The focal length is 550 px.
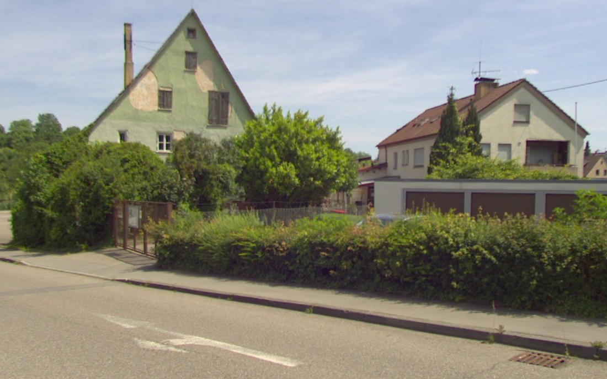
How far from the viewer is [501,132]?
119ft

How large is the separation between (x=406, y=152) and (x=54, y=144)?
26.1 metres

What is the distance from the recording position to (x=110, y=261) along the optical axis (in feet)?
53.9

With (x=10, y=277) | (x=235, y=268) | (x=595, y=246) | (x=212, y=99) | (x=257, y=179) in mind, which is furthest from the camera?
(x=212, y=99)

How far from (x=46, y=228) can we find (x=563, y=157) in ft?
107

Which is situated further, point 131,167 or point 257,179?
point 257,179

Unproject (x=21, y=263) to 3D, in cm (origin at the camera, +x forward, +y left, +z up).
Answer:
(1826, 941, -240)

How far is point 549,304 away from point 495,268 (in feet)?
2.72

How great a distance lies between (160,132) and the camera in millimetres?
31321

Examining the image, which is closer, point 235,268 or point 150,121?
point 235,268

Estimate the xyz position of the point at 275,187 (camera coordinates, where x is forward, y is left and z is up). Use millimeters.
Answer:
(27328, 1420, 82)

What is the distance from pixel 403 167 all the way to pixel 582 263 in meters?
37.7

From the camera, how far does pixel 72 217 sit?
71.1 ft

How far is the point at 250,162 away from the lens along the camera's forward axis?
1020 inches

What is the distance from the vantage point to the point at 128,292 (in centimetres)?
1085

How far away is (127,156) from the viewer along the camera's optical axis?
826 inches

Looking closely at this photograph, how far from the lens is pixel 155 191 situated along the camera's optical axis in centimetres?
2138

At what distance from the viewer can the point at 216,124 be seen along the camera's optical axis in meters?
32.6

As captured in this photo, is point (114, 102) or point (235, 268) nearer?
point (235, 268)

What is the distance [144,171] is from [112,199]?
6.28 ft

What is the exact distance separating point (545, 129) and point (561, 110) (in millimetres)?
1695

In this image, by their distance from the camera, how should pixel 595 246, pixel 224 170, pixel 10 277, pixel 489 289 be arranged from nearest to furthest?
pixel 595 246 → pixel 489 289 → pixel 10 277 → pixel 224 170

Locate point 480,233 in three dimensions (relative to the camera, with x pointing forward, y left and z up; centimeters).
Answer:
(811, -260, -63)
